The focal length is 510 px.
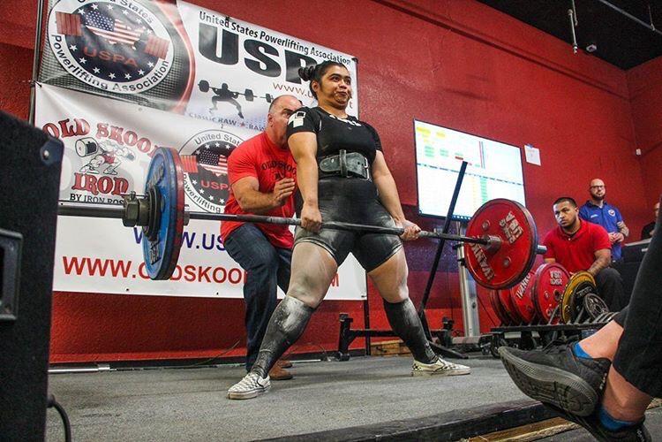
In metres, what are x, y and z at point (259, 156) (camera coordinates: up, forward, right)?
(0.29, 2.29, -0.32)

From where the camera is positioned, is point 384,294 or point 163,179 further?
point 384,294

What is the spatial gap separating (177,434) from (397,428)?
0.48 meters

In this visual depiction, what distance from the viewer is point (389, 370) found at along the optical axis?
2.37m

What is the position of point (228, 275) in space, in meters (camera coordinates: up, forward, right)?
(-0.31, 2.89, -0.59)

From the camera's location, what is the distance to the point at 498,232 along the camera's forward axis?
248 cm

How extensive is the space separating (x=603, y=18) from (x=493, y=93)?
60.9 inches

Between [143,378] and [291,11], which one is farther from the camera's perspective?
[291,11]

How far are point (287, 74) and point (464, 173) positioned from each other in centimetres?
137

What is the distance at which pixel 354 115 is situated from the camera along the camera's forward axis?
3518 mm

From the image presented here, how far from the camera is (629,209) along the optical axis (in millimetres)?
5688

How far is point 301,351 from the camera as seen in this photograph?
327cm

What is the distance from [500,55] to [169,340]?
4016 millimetres

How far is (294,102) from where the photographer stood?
94.2 inches

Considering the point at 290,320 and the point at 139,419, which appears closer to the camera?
the point at 139,419

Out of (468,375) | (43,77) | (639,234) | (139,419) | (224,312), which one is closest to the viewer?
(139,419)

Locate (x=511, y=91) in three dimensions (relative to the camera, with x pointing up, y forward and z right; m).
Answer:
(1.26, 4.92, 1.75)

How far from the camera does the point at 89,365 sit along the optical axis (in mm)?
2607

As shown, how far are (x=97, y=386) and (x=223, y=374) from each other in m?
0.62

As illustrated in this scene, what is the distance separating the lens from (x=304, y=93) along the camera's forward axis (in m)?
3.40

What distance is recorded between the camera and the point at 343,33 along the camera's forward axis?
389 cm

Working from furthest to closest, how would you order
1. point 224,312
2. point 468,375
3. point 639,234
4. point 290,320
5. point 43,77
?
1. point 639,234
2. point 224,312
3. point 43,77
4. point 468,375
5. point 290,320

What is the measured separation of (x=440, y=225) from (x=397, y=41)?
1574 millimetres
